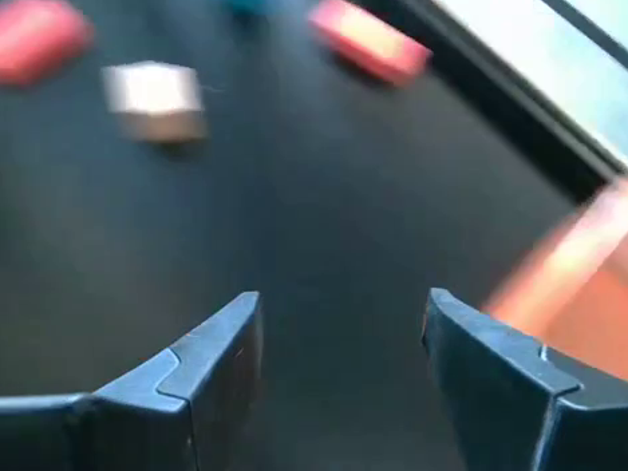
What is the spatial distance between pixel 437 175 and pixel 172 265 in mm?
174

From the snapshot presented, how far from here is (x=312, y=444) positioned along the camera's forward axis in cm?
22.5

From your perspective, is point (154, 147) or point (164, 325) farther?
point (154, 147)

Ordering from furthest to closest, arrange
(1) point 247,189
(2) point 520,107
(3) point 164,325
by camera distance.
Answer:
(2) point 520,107 → (1) point 247,189 → (3) point 164,325

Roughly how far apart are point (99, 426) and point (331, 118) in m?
0.27

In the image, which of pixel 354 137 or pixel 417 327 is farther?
pixel 354 137

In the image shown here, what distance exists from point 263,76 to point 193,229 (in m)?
0.12

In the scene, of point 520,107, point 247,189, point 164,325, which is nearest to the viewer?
point 164,325

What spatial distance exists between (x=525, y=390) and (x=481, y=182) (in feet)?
0.79

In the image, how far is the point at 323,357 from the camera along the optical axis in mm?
240

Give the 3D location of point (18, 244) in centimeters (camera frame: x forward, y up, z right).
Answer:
(24.1, -0.5, -16.7)

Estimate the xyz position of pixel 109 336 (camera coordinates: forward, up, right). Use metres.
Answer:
(0.231, -0.054, -0.110)

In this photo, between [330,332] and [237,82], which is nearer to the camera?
[330,332]

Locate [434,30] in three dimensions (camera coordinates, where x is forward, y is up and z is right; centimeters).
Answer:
(30.7, 14.4, 8.5)

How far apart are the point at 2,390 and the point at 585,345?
0.32 m

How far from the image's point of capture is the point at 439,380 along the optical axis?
0.315ft

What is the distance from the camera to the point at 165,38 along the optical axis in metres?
0.29

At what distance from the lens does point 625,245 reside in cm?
24.2

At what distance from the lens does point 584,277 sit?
10.37 inches

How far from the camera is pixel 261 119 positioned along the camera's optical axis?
283mm

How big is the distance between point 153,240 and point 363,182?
0.13 meters

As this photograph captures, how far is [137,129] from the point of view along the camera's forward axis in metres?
0.27

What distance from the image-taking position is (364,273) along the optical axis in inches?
10.14
